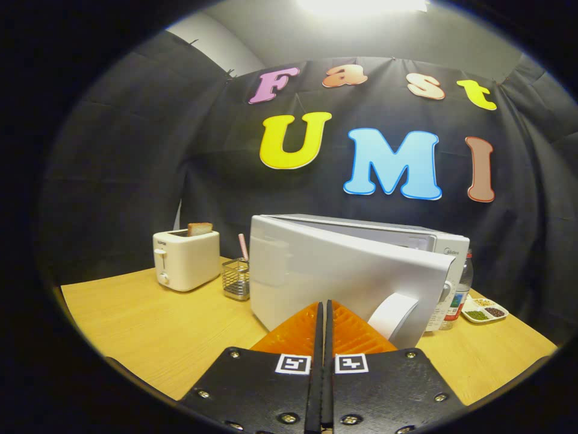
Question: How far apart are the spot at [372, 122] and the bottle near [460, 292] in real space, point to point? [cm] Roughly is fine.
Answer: 71 cm

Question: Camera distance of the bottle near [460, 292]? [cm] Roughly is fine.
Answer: 24 cm

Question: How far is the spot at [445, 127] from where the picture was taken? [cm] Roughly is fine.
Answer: 51 cm

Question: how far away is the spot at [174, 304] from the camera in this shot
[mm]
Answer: 368 mm

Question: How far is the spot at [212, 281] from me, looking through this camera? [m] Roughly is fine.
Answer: 0.55 m

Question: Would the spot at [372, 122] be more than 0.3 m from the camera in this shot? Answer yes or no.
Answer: yes

